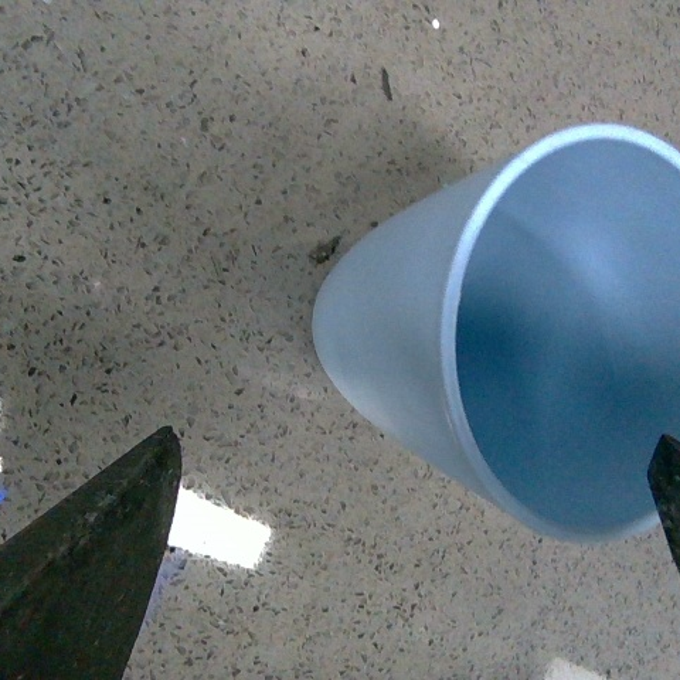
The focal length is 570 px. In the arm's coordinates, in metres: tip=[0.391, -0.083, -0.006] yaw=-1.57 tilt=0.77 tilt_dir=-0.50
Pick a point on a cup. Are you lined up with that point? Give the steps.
Cup: pixel (546, 318)
Spot straight below the gripper: (410, 467)
Offset right in the image ≈ 0.067 m
Offset up in the image ≈ 0.040 m
Image right, in the arm's axes = (cos(yaw), sin(yaw)) = (cos(-1.57), sin(-1.57)) = (0.001, -1.000)
Image up, in the arm's axes = (-sin(yaw), cos(yaw)) = (1.000, 0.001)
Move = offset right × image right + offset up × image up = 0.067 × (0.001, -1.000) + 0.040 × (1.000, 0.001) = (0.040, -0.067) m
Target = tip + move = (0.391, -0.083) + (0.040, -0.067) = (0.431, -0.150) m
Length of the move = √(0.040² + (-0.067)²) = 0.078 m
Lined up (within 0.02 m)? 0.078 ≥ 0.02, so no
